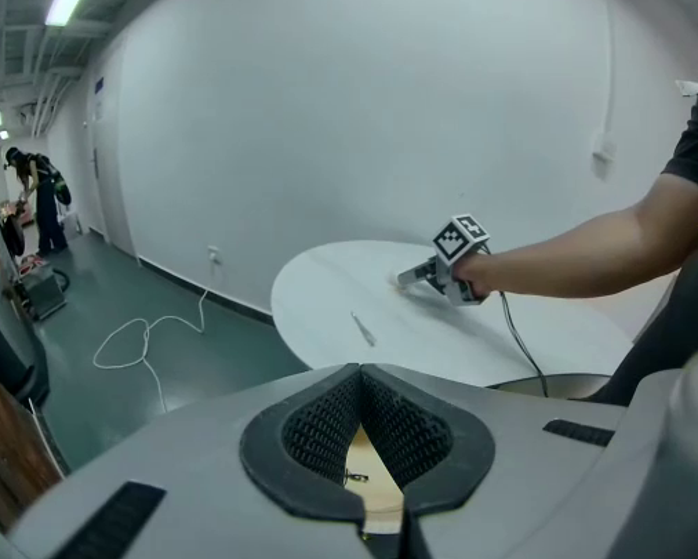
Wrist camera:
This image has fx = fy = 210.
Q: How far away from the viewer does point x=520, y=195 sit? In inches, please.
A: 23 in
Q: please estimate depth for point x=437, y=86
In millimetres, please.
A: 506 mm
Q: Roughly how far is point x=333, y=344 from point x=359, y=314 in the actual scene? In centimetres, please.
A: 9 cm
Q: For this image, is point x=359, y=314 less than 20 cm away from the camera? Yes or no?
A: no
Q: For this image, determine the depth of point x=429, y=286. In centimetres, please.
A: 54 cm
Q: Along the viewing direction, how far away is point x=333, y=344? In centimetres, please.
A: 34 cm
